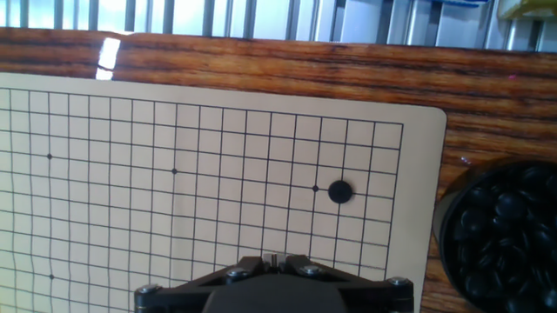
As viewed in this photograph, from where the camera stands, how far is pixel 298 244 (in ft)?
1.243

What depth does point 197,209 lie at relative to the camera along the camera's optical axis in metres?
0.394

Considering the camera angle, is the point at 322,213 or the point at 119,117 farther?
the point at 119,117

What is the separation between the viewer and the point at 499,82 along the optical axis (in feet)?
1.074

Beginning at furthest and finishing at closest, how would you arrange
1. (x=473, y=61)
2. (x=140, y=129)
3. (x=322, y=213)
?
(x=140, y=129) > (x=322, y=213) > (x=473, y=61)

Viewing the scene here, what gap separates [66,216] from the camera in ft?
1.391

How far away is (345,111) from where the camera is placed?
35.4cm

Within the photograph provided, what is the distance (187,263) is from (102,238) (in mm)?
98

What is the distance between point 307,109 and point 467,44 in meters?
0.144

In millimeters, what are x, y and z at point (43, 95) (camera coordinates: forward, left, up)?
(410, 246, 60)

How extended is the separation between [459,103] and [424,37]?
0.209 feet

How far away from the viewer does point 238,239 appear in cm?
39.0

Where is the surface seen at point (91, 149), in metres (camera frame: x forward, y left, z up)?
(0.408, 0.196, 0.003)

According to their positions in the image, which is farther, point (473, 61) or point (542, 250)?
point (473, 61)

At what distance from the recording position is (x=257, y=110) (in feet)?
1.212

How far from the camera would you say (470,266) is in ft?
1.021

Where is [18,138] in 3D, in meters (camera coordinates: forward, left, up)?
(0.423, 0.281, 0.015)

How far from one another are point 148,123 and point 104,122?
0.048 meters

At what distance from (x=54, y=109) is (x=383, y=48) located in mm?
334

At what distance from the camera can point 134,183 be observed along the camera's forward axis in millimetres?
404

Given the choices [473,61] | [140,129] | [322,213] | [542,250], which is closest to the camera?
[542,250]

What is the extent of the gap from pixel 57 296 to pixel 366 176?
14.38 inches

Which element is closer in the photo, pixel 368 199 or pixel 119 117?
pixel 368 199
